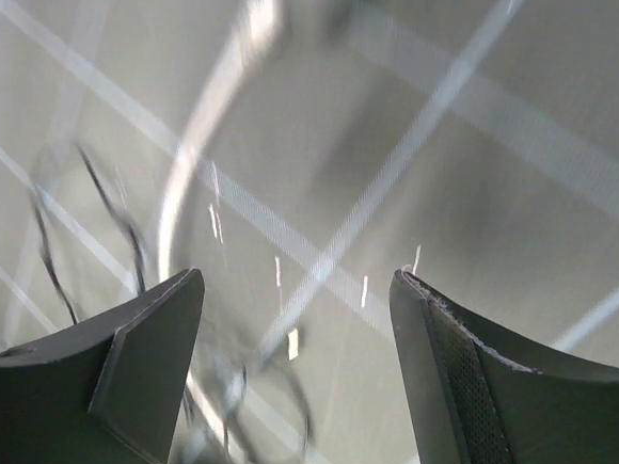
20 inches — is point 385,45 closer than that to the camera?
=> Yes.
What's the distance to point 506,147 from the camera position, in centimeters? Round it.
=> About 18 centimeters.
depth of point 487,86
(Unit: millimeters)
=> About 175 millimeters.
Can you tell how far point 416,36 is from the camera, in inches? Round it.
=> About 7 inches.
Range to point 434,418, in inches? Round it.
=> About 4 inches.
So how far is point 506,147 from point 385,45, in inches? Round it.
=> About 3 inches.
